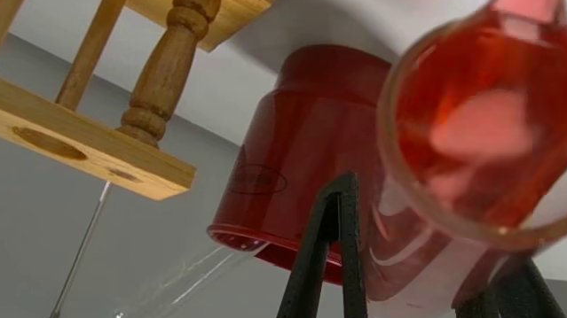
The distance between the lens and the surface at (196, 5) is 21.1 cm.
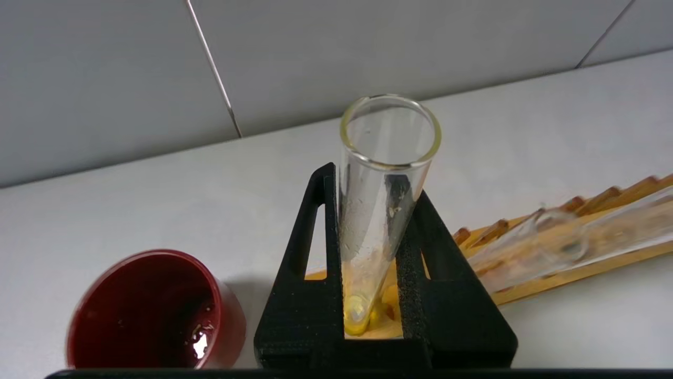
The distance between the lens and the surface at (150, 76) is 26.6 cm.
